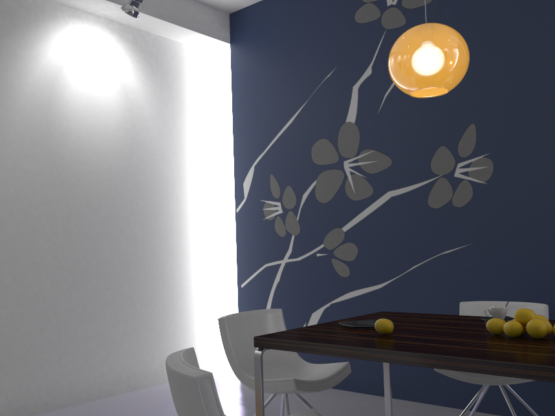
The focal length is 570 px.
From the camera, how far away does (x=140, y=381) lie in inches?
193

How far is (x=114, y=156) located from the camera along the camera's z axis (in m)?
4.90

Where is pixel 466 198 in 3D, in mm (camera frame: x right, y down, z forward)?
(1330, -67, 4077)

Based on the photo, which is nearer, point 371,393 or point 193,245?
point 371,393

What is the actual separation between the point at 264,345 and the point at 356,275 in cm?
226

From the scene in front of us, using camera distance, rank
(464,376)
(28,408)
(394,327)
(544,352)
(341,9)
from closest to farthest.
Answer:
(544,352)
(394,327)
(464,376)
(28,408)
(341,9)

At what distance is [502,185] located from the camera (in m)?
3.92

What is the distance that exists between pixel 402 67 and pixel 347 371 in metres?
1.65

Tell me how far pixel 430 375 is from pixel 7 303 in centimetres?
312

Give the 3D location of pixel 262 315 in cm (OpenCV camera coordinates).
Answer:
(-9, 65, 346)

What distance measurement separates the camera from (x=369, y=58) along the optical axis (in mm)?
4637

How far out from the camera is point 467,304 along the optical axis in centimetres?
360

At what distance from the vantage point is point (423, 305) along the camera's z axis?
4251 mm

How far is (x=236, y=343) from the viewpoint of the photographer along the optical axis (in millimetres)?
3196

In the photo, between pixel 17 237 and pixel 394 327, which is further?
pixel 17 237

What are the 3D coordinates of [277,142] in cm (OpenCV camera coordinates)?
(0, -59, 522)

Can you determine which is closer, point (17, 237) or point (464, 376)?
point (464, 376)

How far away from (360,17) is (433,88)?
215 centimetres

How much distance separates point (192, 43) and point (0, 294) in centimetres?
294

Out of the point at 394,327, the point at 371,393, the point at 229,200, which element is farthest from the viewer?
the point at 229,200

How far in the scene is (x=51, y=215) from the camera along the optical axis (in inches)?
174

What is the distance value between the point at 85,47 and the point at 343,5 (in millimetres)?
2167

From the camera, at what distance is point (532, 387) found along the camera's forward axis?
3.74 m
